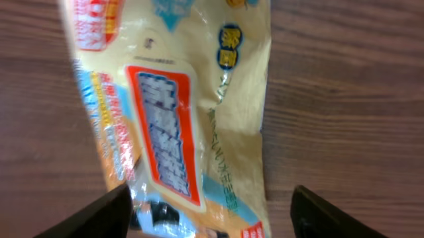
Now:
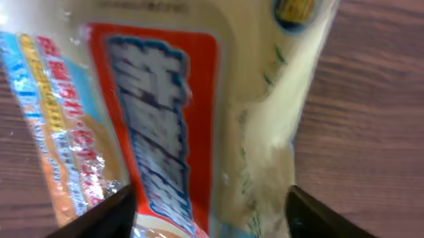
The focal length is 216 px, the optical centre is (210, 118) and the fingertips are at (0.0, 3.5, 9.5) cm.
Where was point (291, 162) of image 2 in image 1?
[259, 145]
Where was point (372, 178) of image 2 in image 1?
[324, 165]
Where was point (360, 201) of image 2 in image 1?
[317, 183]
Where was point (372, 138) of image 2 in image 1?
[319, 135]
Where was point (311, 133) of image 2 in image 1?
[272, 130]
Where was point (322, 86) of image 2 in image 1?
[277, 99]
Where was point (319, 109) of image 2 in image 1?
[276, 114]
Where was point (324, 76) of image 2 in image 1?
[278, 92]
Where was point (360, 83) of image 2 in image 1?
[303, 97]
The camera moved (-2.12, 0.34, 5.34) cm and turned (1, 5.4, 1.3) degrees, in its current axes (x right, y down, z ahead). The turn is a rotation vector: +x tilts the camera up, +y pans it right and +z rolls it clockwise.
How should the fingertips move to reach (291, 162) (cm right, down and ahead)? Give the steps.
In image 1: (259, 145)
Lens distortion: small
With the camera's turn undone = (259, 145) rotated by (-1, -5.4, -1.3) degrees = (239, 147)
Parallax in x = 239 - 291 = -52 px
Pixels from centre = 239 - 210 = 29 px
Depth = (focal length · move right - pixels from centre · move ahead) / parallax = (216 · (-2.12) - 29 · 5.34) / (-52) = (-457.92 - 154.86) / (-52) = -612.78 / (-52) = 11.8 cm
Right of the camera = (x - centre x) · depth / focal length = (291 - 210) · 11.8 / 216 = 4.4 cm
Down from the camera = (y - centre y) · depth / focal length = (162 - 118) · 11.8 / 216 = 2.4 cm
From the fingertips = (right, down, depth) - fingertips = (4.4, 2.4, 11.8) - (0.0, 3.5, 9.5) = (4.4, -1.1, 2.3) cm
Between the fingers? no
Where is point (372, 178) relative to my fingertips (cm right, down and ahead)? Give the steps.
In image 1: (324, 165)
Lens distortion: small
With the camera's turn undone = (324, 165) rotated by (-1, -5.4, -1.3) degrees = (301, 165)
Parallax in x = 301 - 372 = -71 px
Pixels from centre = 301 - 210 = 91 px
Depth = (focal length · move right - pixels from centre · move ahead) / parallax = (216 · (-2.12) - 91 · 5.34) / (-71) = (-457.92 - 485.94) / (-71) = -943.86 / (-71) = 13.3 cm
Right of the camera ≈ 10.2 cm
Down from the camera ≈ 3.8 cm
From the fingertips = (right, down, depth) - fingertips = (10.2, 3.8, 13.3) - (0.0, 3.5, 9.5) = (10.2, 0.3, 3.8) cm
Between the fingers? no
